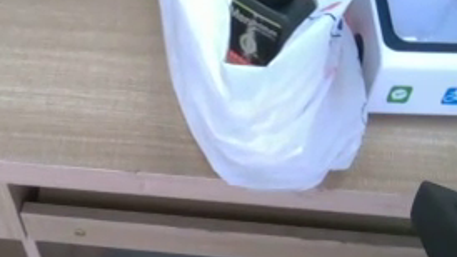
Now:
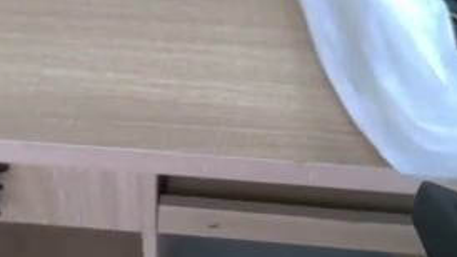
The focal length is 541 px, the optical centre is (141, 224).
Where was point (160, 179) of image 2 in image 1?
[14, 187]
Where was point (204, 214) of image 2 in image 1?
[67, 221]
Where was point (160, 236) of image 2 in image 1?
[39, 243]
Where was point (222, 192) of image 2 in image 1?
[85, 200]
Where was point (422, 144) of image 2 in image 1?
[231, 155]
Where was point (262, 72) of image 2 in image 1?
[114, 79]
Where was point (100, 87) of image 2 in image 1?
out of view
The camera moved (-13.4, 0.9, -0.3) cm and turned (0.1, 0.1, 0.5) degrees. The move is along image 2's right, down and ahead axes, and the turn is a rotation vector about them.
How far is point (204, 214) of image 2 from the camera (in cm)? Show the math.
In image 1: (67, 221)
Lens distortion: small
With the camera's turn undone = (67, 221) rotated by (-0.1, -0.1, -0.5) degrees = (66, 223)
Shift in x = 66 - 204 = -138 px
Pixels from centre = 66 - 141 = -75 px
Depth = (focal length * move right - pixels from centre * move ahead) / shift = (541 * (-13.4) - (-75) * (-0.3)) / (-138) = (-7249.4 - 22.5) / (-138) = -7271.9 / (-138) = 52.7 cm
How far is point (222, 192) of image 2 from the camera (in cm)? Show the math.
In image 1: (85, 200)
Lens distortion: small
With the camera's turn undone = (85, 200) rotated by (-0.1, -0.1, -0.5) degrees = (84, 201)
Shift in x = 84 - 222 = -138 px
Pixels from centre = 84 - 141 = -57 px
Depth = (focal length * move right - pixels from centre * move ahead) / shift = (541 * (-13.4) - (-57) * (-0.3)) / (-138) = (-7249.4 - 17.1) / (-138) = -7266.5 / (-138) = 52.7 cm
